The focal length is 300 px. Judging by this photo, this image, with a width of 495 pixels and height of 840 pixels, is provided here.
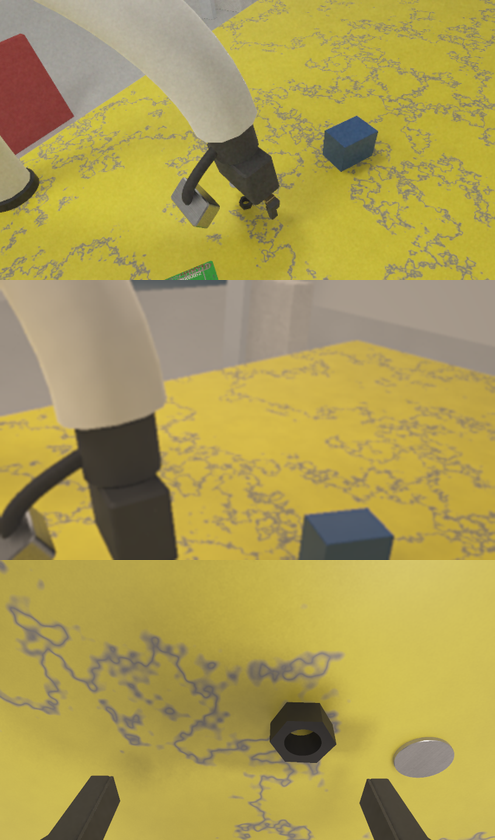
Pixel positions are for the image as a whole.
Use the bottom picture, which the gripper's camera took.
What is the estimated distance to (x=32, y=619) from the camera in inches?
3.70

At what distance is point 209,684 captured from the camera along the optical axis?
4.05 inches

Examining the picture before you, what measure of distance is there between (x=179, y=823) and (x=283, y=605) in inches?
4.97

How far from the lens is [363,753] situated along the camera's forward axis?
11.6cm

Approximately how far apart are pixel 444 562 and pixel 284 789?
0.10 metres

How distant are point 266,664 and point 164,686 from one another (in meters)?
0.04

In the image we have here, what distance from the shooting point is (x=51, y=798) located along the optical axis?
15.6 cm

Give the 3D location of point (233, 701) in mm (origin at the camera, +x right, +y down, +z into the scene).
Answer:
(-5, 1, 106)

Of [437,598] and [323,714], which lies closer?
[437,598]

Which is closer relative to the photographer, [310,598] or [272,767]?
[310,598]

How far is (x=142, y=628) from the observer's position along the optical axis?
0.09 m

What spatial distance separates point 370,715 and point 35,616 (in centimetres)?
11.3

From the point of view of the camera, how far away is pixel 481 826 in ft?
0.45

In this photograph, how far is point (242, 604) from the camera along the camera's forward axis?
3.35 inches

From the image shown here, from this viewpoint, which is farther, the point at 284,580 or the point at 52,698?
the point at 52,698

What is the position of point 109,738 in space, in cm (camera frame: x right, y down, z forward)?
(-5.7, 1.6, 12.4)

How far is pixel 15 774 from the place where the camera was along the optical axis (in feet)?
0.48
